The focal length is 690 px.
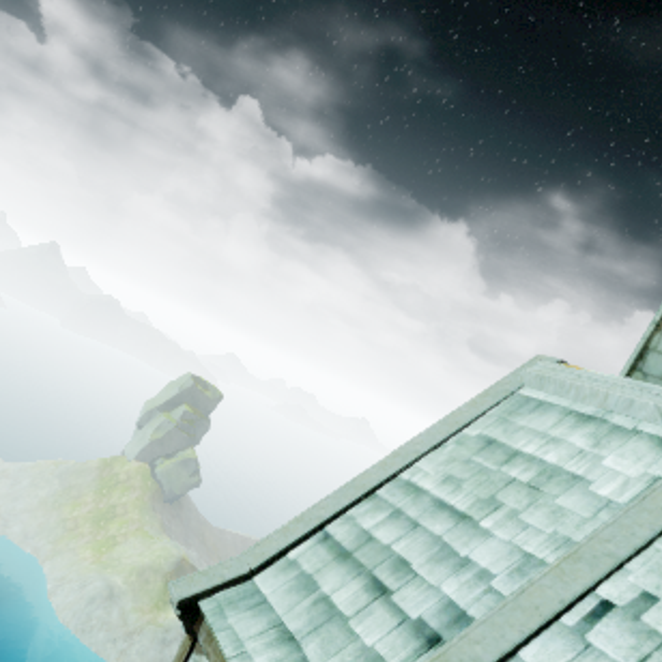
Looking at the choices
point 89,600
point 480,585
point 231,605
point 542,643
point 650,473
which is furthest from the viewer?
point 89,600

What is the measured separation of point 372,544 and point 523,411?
345 cm

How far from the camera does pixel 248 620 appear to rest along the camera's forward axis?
9607 mm

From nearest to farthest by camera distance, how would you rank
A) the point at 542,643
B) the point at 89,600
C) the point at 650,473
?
the point at 542,643
the point at 650,473
the point at 89,600

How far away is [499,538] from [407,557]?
1.26 m

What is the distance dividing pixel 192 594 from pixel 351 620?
2.63 meters

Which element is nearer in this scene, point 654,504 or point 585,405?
point 654,504

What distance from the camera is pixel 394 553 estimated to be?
9846mm

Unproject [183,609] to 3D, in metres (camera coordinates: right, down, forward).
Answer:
(-2.28, 4.21, 10.18)

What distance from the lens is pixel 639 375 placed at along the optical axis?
12322 millimetres

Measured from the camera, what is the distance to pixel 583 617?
778cm

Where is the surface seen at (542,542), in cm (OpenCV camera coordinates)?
(254, 264, 897)

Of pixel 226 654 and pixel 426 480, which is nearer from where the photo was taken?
pixel 226 654

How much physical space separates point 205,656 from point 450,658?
163 inches

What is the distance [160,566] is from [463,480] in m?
72.2

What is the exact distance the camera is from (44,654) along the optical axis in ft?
210

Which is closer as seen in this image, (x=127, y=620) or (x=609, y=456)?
(x=609, y=456)

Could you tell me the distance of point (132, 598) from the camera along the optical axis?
70.5m

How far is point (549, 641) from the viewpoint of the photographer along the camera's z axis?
25.2ft

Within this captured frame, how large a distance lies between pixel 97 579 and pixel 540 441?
7172cm

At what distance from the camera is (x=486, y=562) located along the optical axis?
9.03m

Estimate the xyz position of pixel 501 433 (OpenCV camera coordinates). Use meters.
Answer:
(2.62, 1.64, 11.44)

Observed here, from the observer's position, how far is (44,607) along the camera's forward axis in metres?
69.0
